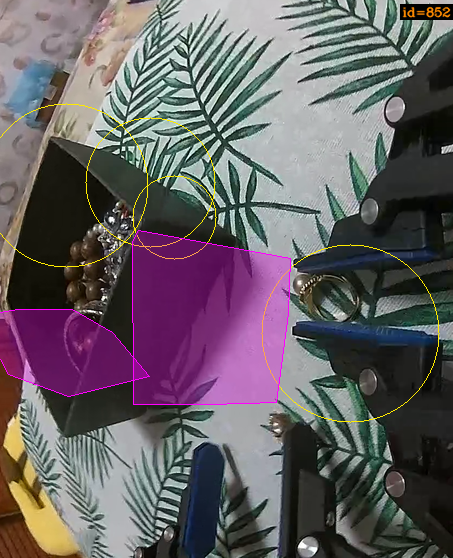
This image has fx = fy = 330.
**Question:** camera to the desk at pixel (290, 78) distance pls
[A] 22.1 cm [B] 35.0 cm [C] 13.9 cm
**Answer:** C

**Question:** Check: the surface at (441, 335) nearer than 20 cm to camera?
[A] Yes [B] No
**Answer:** A

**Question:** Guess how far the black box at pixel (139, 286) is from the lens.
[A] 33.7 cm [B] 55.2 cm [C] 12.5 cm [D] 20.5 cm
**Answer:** C

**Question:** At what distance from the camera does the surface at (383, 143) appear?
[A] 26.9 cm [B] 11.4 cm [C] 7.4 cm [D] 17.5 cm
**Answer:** B

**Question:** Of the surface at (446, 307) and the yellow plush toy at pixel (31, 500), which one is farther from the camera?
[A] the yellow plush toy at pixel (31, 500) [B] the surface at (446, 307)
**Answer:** A

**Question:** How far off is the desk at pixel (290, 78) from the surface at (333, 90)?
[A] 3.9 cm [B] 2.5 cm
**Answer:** B

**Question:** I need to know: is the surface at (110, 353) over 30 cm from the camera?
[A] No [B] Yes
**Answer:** A

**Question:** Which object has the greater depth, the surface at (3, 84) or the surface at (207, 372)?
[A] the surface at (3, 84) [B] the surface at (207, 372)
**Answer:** A

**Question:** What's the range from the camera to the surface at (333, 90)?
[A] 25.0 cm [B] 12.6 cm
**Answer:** B

